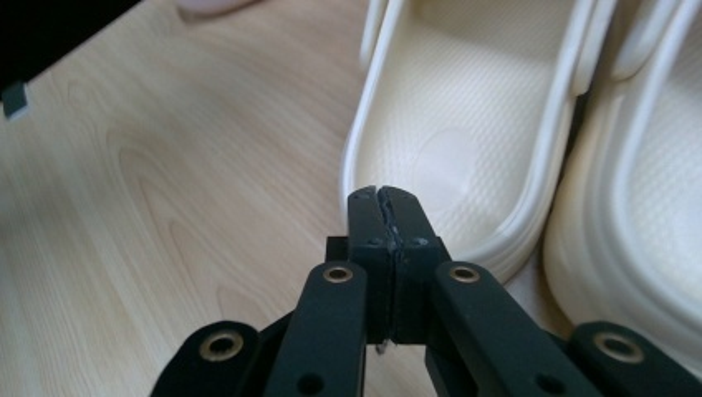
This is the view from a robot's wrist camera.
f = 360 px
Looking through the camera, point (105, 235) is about 0.227 m away.
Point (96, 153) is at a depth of 0.268 m.
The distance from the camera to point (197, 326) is 0.183 m.
